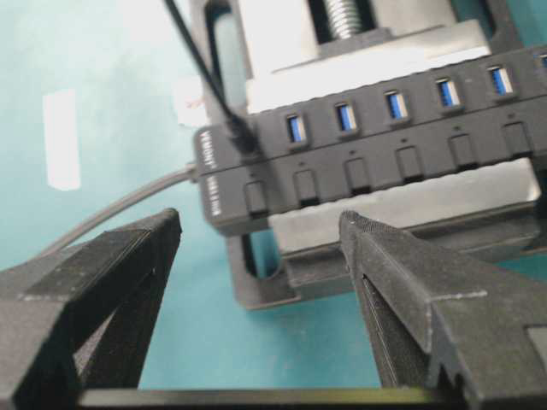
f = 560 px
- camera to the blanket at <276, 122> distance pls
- I can't see the blanket here.
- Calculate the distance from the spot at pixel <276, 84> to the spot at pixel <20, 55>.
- 19.1 cm
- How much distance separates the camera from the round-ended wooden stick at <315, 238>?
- There isn't a round-ended wooden stick in this view.
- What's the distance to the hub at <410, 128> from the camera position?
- 22.0 cm
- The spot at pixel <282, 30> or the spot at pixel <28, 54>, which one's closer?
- The spot at pixel <282, 30>
